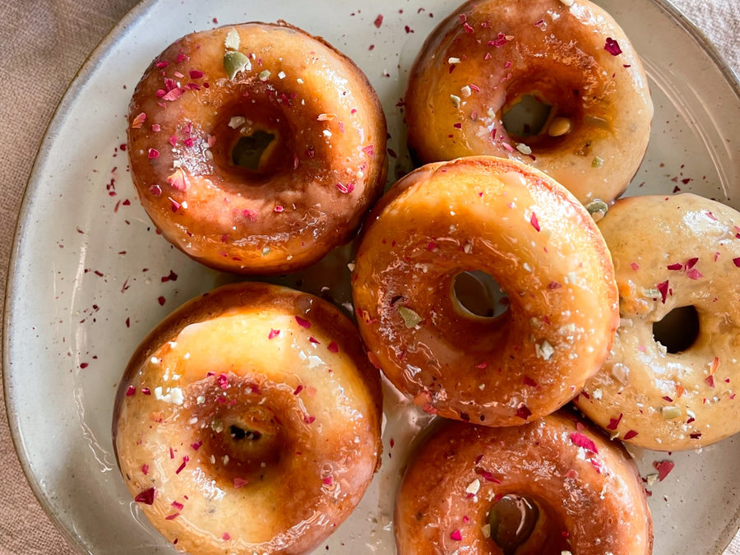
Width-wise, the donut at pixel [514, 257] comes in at three inches.
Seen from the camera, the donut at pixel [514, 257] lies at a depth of ten inches.
